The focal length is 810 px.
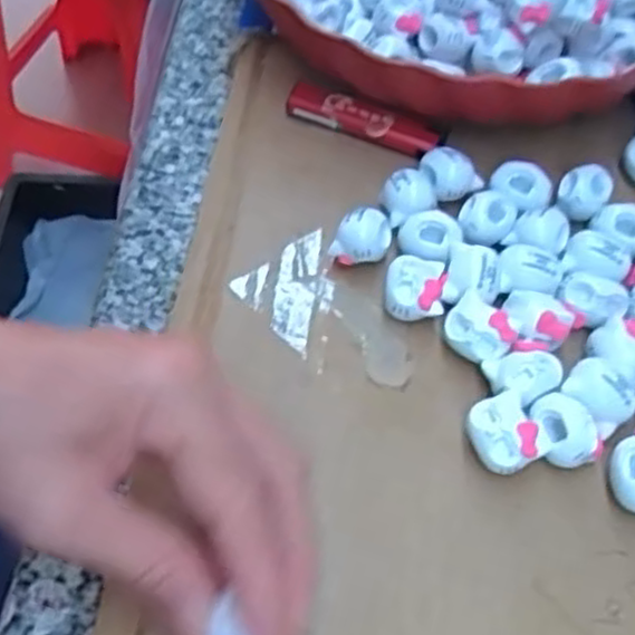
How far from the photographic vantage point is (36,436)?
8.12 inches

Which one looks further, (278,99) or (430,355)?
(278,99)

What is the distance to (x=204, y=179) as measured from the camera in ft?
1.21

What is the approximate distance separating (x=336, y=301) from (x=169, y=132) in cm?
12.6

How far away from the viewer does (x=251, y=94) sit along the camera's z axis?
0.40 metres

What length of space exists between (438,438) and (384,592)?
0.06m

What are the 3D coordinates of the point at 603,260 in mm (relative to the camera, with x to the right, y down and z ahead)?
(113, -23, 329)

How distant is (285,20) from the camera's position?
0.35 m

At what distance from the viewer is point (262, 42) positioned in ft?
1.35

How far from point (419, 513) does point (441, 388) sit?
5.2 cm

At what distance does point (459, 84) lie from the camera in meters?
0.34

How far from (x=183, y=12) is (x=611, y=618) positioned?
1.163 ft

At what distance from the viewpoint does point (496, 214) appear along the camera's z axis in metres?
0.34

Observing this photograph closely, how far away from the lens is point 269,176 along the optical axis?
36.6 cm

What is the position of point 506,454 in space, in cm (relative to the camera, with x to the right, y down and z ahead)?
(6.4, 4.6, 28.0)

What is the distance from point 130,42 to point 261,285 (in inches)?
29.76

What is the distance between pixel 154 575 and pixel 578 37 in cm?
29.3

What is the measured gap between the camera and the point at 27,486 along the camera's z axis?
207 millimetres

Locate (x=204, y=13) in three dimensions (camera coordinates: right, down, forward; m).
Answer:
(-0.062, -0.166, 0.436)
